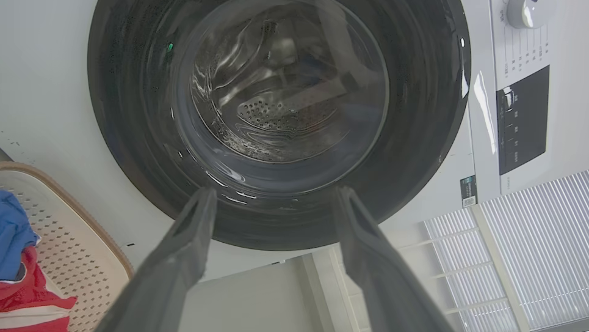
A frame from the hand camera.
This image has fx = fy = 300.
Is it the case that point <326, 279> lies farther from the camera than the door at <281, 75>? yes
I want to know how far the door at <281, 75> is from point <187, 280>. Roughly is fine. 42 cm
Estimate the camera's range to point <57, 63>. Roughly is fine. 39 cm
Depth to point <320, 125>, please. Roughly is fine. 50 cm
